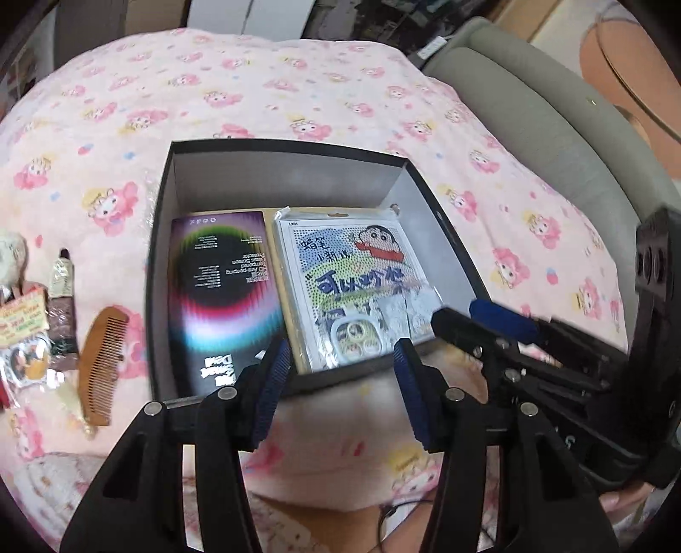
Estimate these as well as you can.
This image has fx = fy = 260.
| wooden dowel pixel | No wooden dowel in view |
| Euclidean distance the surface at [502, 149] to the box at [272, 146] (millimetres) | 679 |
